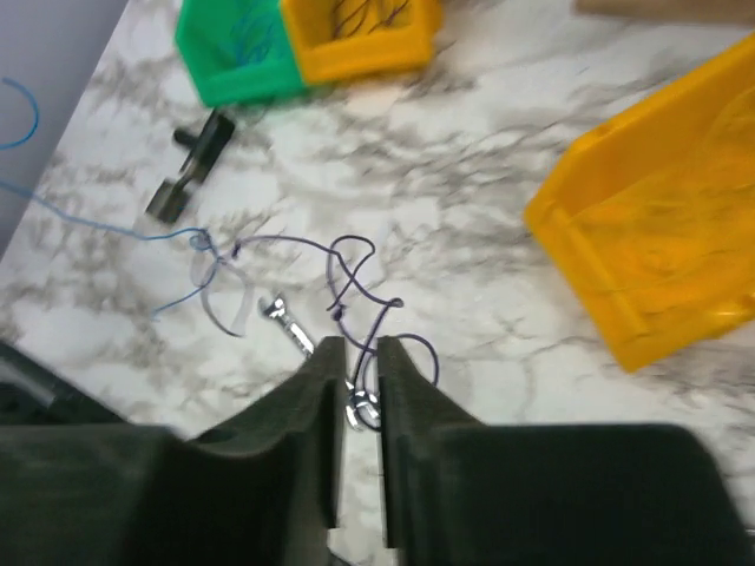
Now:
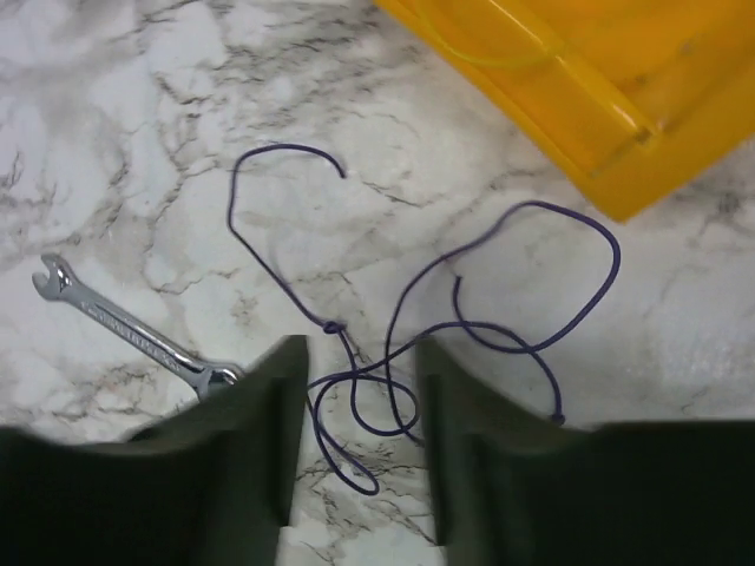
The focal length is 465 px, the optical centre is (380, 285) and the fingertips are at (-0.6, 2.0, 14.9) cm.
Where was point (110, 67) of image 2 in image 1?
[367, 207]
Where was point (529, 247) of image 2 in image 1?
[575, 378]
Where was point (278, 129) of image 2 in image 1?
[455, 272]
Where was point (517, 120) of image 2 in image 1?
[588, 311]
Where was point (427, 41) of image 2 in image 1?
[554, 261]
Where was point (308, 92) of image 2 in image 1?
[479, 261]
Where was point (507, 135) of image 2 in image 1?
[579, 317]
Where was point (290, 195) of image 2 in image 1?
[448, 308]
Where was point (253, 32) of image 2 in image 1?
[458, 222]
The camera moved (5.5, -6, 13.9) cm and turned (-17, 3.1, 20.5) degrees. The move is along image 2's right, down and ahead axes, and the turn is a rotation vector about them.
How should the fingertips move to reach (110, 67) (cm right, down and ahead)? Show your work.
Same point in image 1: (367, 207)
Lens distortion: small
Without the rotation = (367, 207) rotated by (17, -3.1, -20.5) degrees = (284, 71)
Shift in x = 284 − 110 = 174 px
Pixels from centre = 284 − 380 = -96 px
Depth = (focal length × move right − pixels from centre × move ahead) / shift = (465 × 5.5 − (-96) × 13.9) / 174 = (2557.5 − (-1334.4)) / 174 = 3891.9 / 174 = 22.4 cm
Right of the camera ≈ -13.2 cm
Down from the camera ≈ -10.7 cm
Offset = (right, down, depth) − fingertips = (-13.2, -10.7, 22.4) − (-0.6, 2.0, 14.9) = (-12.6, -12.7, 7.5) cm
Between the fingers? no
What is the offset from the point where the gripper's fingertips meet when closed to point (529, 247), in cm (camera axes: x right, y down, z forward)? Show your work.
Same point in image 1: (575, 378)
Lens distortion: small
Without the rotation = (575, 378) rotated by (17, -3.1, -20.5) degrees = (543, 172)
Shift in y = 172 − 247 = -75 px
Pixels from centre = 172 − 285 = -113 px
Depth = (focal length × move down − pixels from centre × move ahead) / shift = (465 × (-6) − (-113) × 13.9) / (-75) = (-2790 − (-1570.7)) / (-75) = -1219.3 / (-75) = 16.3 cm
Right of the camera = (x − centre x) × depth / focal length = (529 − 380) × 16.3 / 465 = 5.2 cm
Down from the camera = (y − centre y) × depth / focal length = (247 − 285) × 16.3 / 465 = -1.3 cm
Offset = (right, down, depth) − fingertips = (5.2, -1.3, 16.3) − (-0.6, 2.0, 14.9) = (5.8, -3.3, 1.4) cm
Between the fingers? no
